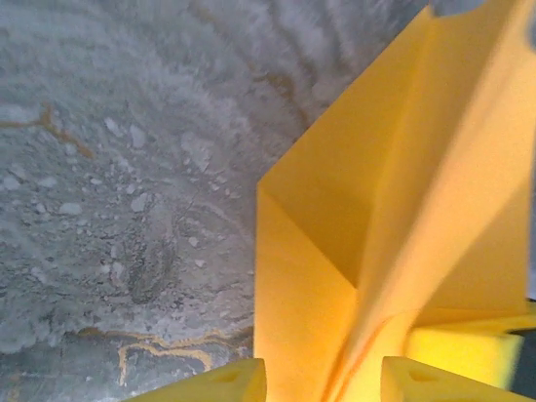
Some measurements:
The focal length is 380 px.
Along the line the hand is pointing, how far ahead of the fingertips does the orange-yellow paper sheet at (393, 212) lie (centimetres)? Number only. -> 6.0
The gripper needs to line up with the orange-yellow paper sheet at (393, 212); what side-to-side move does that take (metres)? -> 0.026 to the right
